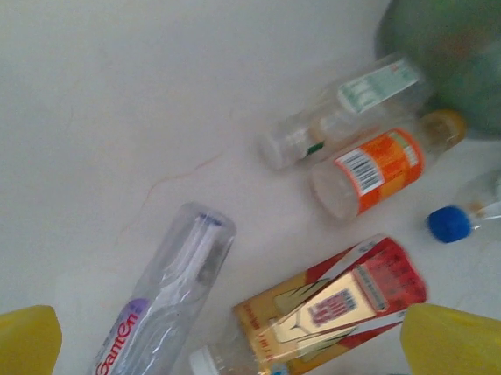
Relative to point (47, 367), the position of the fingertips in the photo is higher.
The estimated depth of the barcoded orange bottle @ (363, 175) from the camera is 0.28 m.
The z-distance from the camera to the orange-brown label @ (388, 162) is 0.29 m.
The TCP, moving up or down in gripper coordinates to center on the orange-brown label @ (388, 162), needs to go 0.03 m down.
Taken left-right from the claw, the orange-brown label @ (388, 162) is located 0.13 m right.
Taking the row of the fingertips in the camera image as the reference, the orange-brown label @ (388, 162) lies above it.
